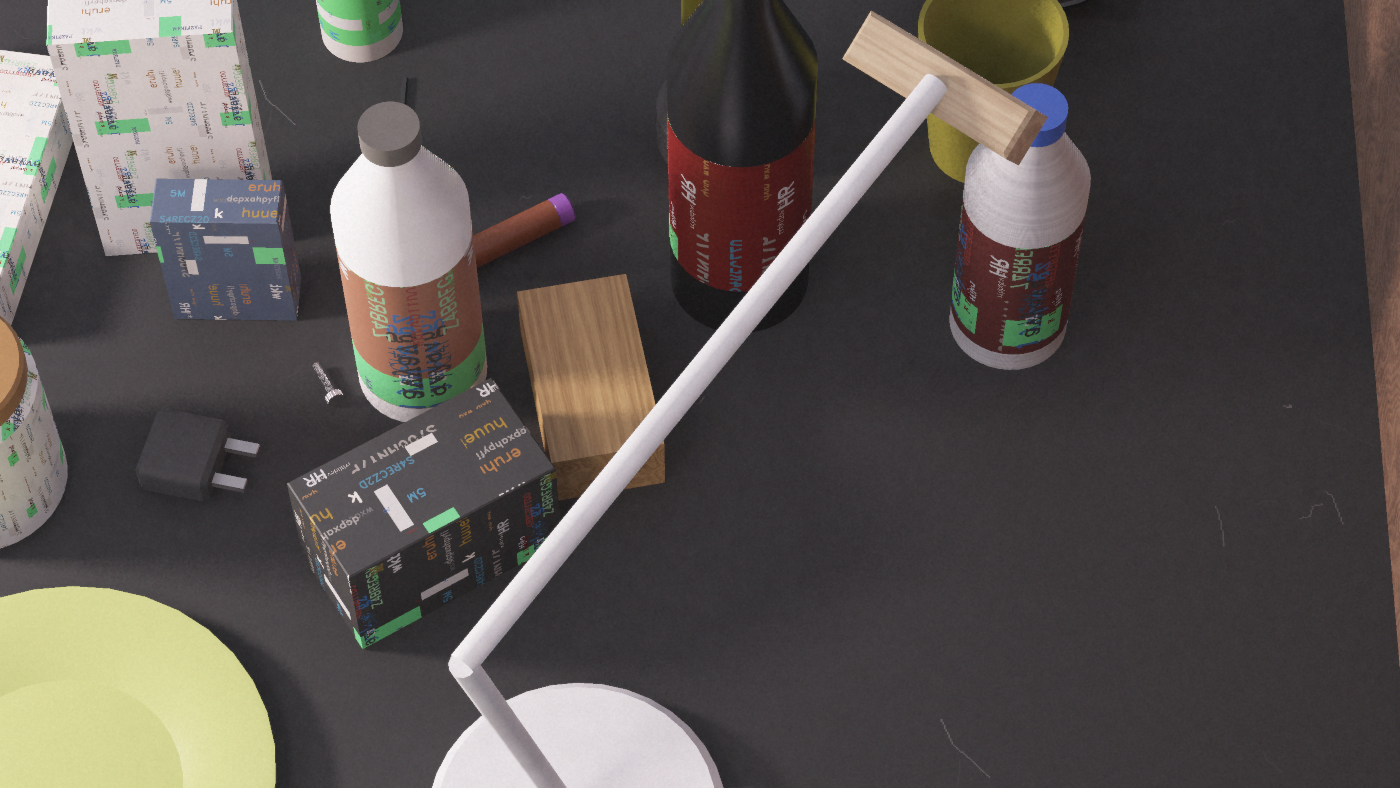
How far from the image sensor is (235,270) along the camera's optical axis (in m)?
1.68

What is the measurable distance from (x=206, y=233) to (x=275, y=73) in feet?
0.62

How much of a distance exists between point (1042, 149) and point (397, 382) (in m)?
0.36

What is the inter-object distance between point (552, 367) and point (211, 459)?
18.4 centimetres

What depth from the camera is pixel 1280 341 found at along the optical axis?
1709 millimetres

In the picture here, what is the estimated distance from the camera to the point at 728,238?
1.64 metres

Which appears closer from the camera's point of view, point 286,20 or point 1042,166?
point 1042,166

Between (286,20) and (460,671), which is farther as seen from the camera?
(286,20)

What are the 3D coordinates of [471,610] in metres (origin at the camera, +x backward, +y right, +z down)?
(-1.621, -0.117, 0.111)

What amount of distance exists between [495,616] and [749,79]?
1.169 ft

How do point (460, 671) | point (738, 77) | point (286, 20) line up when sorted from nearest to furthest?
point (460, 671) → point (738, 77) → point (286, 20)

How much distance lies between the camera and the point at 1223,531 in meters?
1.65

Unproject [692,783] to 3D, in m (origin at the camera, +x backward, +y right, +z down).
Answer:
(-1.548, -0.004, 0.191)

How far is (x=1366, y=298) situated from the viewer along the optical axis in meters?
1.72

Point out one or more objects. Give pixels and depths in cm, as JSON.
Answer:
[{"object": "box", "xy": [426, 511], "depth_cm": 156.6}, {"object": "block", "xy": [587, 378], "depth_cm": 165.2}]

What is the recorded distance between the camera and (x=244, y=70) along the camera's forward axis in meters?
1.64

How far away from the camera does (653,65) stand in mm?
1814

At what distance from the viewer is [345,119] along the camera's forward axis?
5.884 feet
